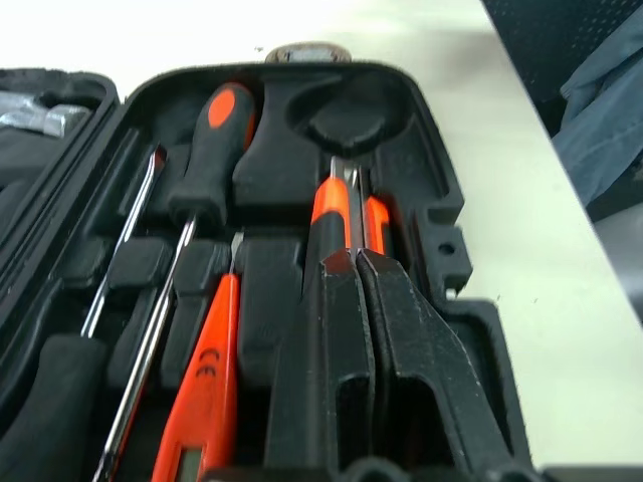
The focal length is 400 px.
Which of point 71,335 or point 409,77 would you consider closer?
point 71,335

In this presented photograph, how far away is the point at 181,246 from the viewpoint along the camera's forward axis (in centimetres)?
14.0

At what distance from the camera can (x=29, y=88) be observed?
0.669 feet

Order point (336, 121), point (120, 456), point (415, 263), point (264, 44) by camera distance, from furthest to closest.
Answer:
point (264, 44), point (336, 121), point (415, 263), point (120, 456)

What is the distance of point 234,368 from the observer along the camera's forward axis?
0.11 meters

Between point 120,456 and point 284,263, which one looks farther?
point 284,263

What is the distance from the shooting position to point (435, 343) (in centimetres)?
6.2

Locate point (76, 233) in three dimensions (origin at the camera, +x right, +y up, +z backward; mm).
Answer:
(-86, 3, -139)

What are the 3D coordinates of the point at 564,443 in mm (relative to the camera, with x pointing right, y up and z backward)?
(67, -56, -109)

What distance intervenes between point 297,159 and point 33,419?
0.12m

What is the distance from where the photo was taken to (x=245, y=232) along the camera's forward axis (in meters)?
0.15

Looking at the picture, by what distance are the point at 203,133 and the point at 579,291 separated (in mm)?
160

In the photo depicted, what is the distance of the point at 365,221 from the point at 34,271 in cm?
10.7

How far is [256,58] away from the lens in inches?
10.00

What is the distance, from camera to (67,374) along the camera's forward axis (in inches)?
4.27

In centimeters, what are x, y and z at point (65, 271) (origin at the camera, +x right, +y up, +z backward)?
(-8.4, -1.0, -13.0)

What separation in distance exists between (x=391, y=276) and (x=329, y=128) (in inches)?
4.80

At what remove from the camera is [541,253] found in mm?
150

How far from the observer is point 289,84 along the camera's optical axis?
198 millimetres

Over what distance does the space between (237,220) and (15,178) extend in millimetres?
92

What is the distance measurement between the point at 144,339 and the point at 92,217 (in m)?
0.06

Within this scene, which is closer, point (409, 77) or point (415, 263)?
point (415, 263)

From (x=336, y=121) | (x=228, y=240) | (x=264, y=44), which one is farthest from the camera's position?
(x=264, y=44)
